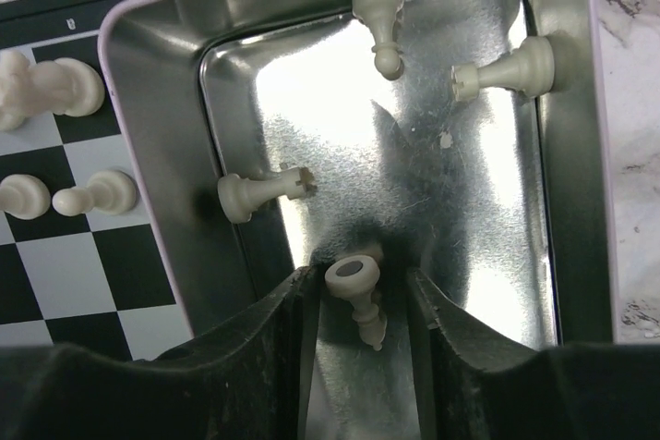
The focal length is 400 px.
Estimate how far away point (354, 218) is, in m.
0.149
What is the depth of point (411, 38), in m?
0.132
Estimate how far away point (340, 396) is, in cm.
16.7
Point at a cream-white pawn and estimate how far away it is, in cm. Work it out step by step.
Location: (20, 198)
Edges: (15, 175), (15, 216)
Size in the image = 216 - 175 = 41 px
Real size ≈ 1.4 cm
Distance = focal length × real size / size in the image = 400 × 1.4 / 41 = 13.7 cm
